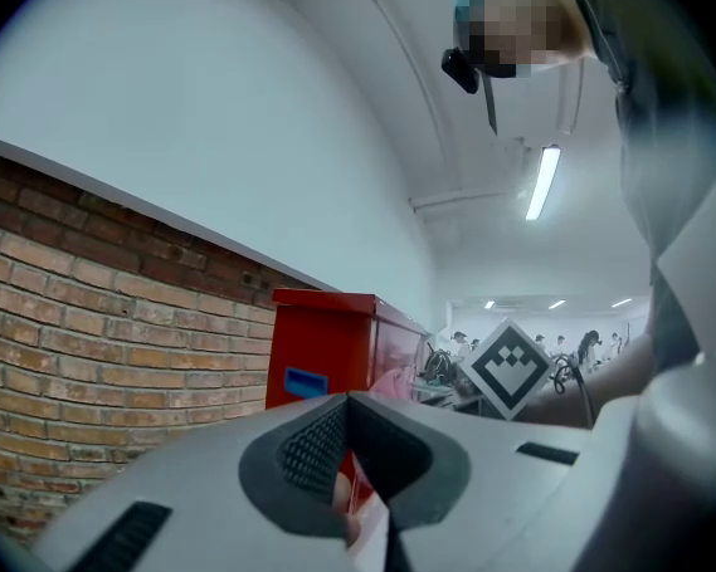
<question>Work out which of the spot at (493, 262) and the spot at (378, 420) is closer to the camera.</question>
<answer>spot at (378, 420)</answer>
<question>Depth-wise, the spot at (271, 131) or the spot at (347, 152): which comes first?</question>
<answer>spot at (271, 131)</answer>
<question>is the spot at (497, 185) closer than 1m to the camera
(yes/no)</question>
<answer>no</answer>
<question>What's farther from the viewpoint: the spot at (443, 332) or the spot at (325, 250)?</question>
<answer>spot at (443, 332)</answer>
<question>how far between the spot at (378, 420) and the spot at (347, 152)
[metres] Leave out the unit.</question>
<answer>1.231</answer>
